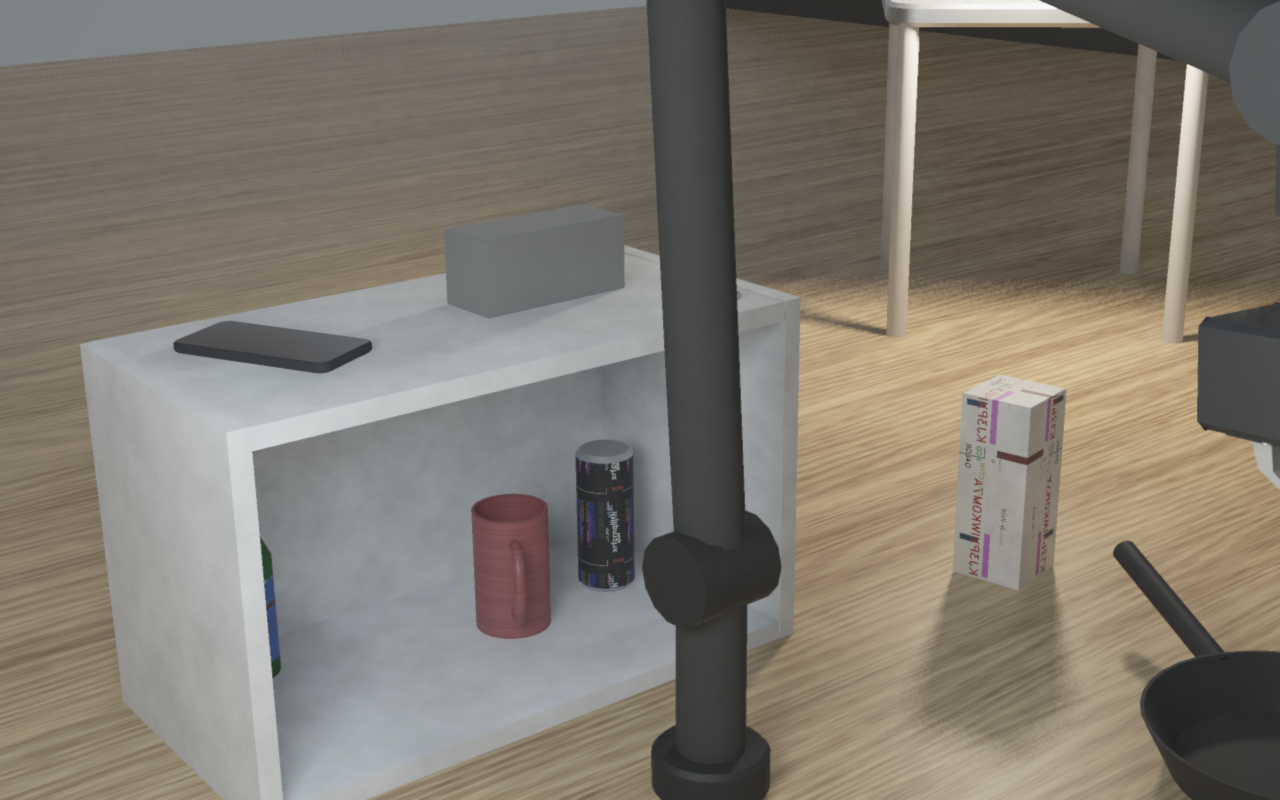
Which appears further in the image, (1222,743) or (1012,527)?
(1012,527)

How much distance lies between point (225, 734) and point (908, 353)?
51.44 inches

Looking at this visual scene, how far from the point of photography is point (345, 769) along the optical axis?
1.293 meters

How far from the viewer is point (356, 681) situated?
142.4 centimetres

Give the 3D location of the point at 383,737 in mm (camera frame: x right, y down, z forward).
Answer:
(-201, 264, 1337)

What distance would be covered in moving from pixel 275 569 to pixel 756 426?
438mm

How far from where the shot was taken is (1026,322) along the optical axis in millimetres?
2467

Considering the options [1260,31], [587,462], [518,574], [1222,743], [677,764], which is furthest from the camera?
[587,462]

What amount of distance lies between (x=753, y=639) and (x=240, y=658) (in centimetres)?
49.1

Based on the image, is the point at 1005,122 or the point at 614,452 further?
the point at 1005,122

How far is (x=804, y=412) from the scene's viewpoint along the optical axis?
2105mm

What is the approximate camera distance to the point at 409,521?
156.5 centimetres

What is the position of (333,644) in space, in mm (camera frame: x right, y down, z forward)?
(-267, 213, 1489)

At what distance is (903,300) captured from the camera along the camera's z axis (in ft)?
7.832

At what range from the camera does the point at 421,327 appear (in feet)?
4.478

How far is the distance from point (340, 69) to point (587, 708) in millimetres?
3923

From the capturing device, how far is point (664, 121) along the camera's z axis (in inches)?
44.55
